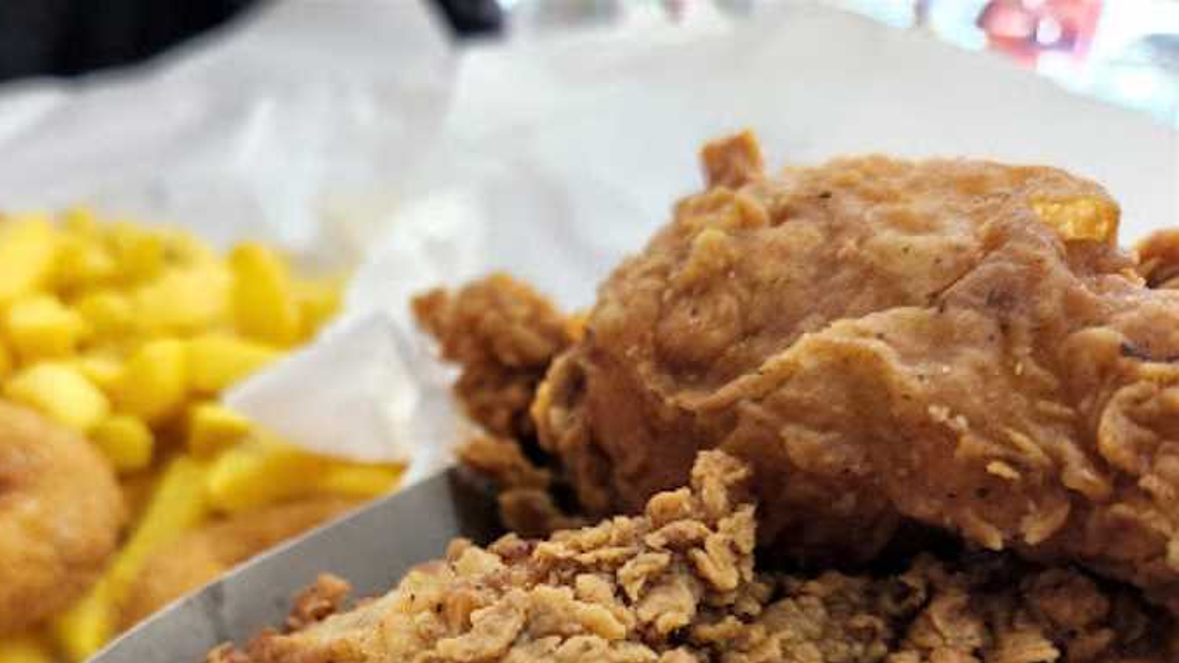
The fried chicken piece seen at (504,389) or the surface at (1047,370): which one is farther away from the camera? the fried chicken piece seen at (504,389)
If you measured straight from the fried chicken piece seen at (504,389) to the french fry seen at (132,557) with a ruler, what would you get? 8.6 cm
camera to the french fry seen at (132,557) distance pls 40.9 cm
What is the depth value of the surface at (858,280)? 29.3 cm
Kindly provide the distance between the surface at (509,467) and the surface at (1047,370). 9.6 cm
What's the camera depth reading for the surface at (509,467)? 34.8 cm
